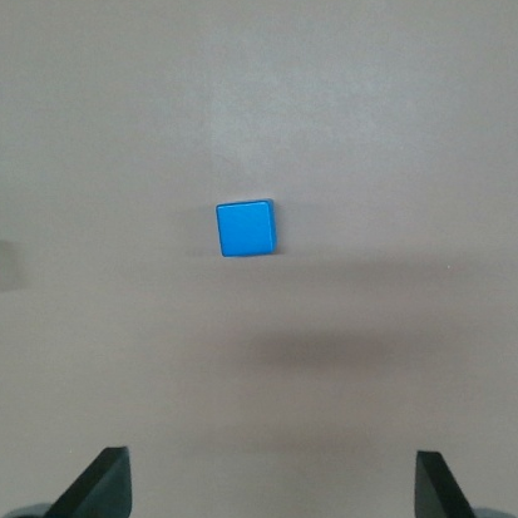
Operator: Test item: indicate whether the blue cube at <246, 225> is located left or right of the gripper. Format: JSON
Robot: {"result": "left"}
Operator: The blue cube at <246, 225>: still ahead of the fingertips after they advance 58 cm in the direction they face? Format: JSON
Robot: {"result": false}
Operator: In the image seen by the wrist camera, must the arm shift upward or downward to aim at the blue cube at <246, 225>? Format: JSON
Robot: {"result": "up"}
